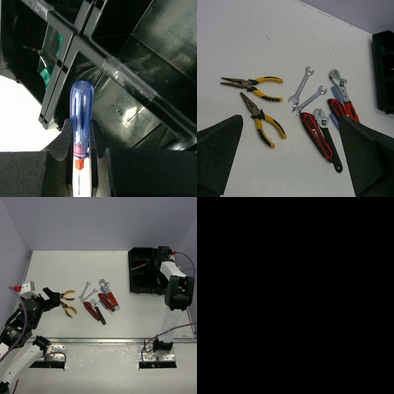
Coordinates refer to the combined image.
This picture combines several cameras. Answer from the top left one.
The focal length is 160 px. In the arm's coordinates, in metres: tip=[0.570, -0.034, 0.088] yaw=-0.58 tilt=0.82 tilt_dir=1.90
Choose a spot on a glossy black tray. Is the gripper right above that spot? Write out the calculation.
Glossy black tray: pixel (147, 102)
Where the gripper would land: (81, 125)
Error right in the picture ~ 0.052 m
Error up in the picture ~ 0.032 m
Picture right, in the arm's axes = (cos(yaw), sin(yaw)) = (cos(-0.58), sin(-0.58)) = (0.836, -0.548)
Picture up, in the arm's axes = (-sin(yaw), cos(yaw)) = (0.548, 0.836)
Move = error right * picture right + error up * picture up = 0.052 * (0.836, -0.548) + 0.032 * (0.548, 0.836) = (0.061, -0.002) m
Target = tip + move = (0.570, -0.034) + (0.061, -0.002) = (0.631, -0.036) m
Distance to move = sqrt(0.061**2 + (-0.002)**2) = 0.061 m
Lined up (within 0.02 m)? 0.061 >= 0.02, so no
